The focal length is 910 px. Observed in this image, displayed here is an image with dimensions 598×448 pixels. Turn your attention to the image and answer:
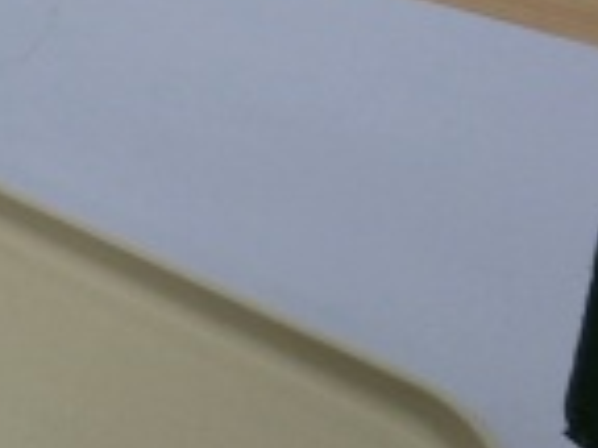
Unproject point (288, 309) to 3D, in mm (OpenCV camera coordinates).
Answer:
(-5, 26, 287)

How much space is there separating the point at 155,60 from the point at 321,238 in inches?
4.64

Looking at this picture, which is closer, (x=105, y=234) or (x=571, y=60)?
(x=105, y=234)

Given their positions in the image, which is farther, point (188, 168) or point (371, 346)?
point (188, 168)

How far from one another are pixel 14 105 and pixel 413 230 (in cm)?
15.7

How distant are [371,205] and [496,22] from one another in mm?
142

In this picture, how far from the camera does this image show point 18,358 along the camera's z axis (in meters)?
0.255

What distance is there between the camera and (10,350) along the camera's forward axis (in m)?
0.257

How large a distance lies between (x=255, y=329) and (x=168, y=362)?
0.027m

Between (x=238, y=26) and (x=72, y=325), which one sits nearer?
(x=72, y=325)

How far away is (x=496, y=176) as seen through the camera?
1.140ft

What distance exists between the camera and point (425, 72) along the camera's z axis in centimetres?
39.1

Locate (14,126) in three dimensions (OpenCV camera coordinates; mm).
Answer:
(-108, -37, 333)

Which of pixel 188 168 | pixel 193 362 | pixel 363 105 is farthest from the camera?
pixel 363 105

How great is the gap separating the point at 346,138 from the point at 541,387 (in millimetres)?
118

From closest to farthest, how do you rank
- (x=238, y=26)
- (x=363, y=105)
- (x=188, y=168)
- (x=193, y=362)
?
(x=193, y=362) < (x=188, y=168) < (x=363, y=105) < (x=238, y=26)

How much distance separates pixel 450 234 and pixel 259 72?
0.354ft

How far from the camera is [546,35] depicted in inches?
16.63

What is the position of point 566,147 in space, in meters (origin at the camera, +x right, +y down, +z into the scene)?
(0.095, -0.029, 0.366)

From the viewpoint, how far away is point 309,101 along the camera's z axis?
36.8 cm

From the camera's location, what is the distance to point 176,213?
31.2 cm

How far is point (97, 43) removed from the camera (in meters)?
0.380

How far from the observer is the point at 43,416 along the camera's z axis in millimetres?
243
